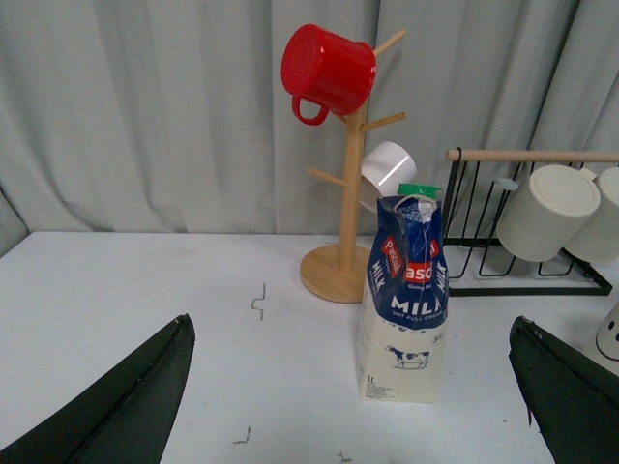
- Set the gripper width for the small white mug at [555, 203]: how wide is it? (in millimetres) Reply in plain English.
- About 76mm across.
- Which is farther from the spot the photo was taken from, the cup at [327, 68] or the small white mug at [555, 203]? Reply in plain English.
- the small white mug
